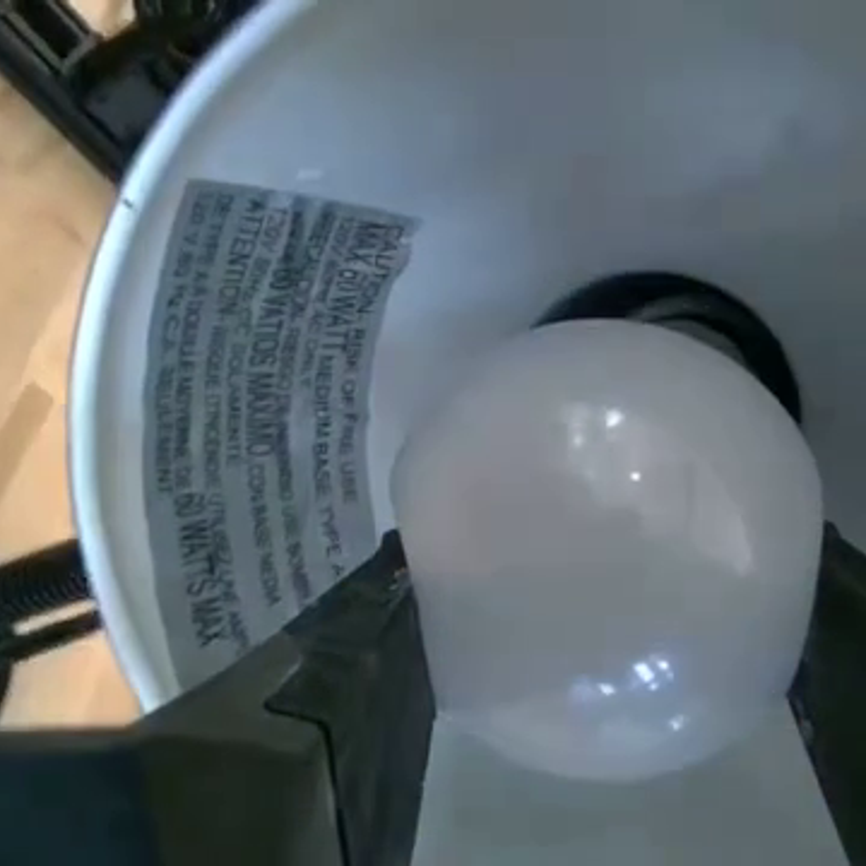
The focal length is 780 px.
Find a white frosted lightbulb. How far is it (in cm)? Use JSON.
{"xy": [607, 491], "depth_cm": 8.5}
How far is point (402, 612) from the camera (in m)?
0.08
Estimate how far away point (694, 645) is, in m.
0.09
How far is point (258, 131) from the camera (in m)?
0.10
